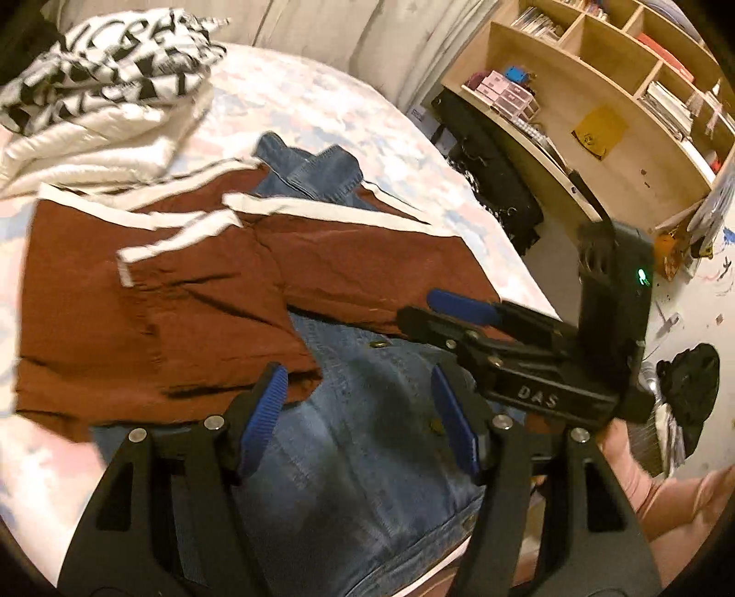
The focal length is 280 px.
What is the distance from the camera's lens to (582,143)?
1067 millimetres

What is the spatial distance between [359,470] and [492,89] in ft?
5.942

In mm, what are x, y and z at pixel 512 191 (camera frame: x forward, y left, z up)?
(1208, -755, 502)

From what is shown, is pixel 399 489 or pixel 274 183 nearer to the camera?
pixel 399 489

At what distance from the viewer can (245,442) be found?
6.5cm

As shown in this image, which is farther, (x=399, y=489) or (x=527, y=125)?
(x=527, y=125)

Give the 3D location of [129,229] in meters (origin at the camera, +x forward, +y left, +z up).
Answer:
(0.207, 0.232, 0.062)

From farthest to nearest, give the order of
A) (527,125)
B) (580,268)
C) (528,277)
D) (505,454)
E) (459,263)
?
(527,125), (528,277), (459,263), (580,268), (505,454)

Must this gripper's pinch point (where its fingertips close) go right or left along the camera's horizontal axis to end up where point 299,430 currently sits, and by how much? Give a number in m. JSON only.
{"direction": "left", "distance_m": 0.042}

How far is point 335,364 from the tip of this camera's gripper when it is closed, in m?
0.099

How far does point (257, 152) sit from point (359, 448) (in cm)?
42.9

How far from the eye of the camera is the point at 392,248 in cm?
41.3

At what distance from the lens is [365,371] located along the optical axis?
0.731 ft

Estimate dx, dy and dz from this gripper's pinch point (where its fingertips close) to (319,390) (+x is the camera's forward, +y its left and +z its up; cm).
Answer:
(6.9, 3.1, -3.8)

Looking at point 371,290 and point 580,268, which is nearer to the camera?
point 580,268

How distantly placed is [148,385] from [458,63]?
1902 millimetres

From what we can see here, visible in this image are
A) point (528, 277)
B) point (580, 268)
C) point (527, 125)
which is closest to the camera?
point (580, 268)

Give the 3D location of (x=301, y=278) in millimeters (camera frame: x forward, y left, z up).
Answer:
(292, 63, 14)

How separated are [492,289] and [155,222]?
54.8 centimetres

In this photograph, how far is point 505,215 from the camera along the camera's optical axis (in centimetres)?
124.9

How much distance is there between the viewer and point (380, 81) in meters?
1.345

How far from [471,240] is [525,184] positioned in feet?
3.190

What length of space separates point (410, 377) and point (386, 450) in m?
0.067

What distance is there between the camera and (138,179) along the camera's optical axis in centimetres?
24.7

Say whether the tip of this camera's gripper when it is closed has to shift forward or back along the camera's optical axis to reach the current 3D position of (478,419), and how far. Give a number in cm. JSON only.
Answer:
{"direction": "back", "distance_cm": 5.9}

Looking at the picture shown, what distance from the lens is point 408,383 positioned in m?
0.222

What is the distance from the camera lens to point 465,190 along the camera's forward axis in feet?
2.749
